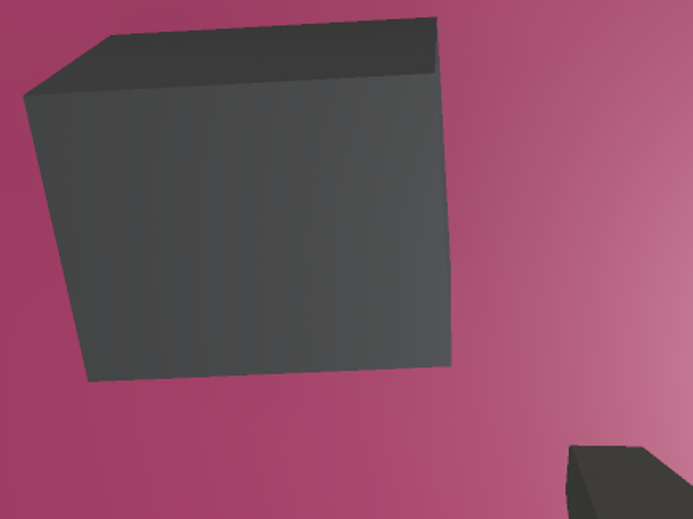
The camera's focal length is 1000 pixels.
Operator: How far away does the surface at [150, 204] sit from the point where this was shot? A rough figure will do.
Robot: ~158 millimetres
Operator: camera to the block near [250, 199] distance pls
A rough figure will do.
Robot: ~156 millimetres
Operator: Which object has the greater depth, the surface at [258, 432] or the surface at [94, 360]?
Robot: the surface at [258, 432]
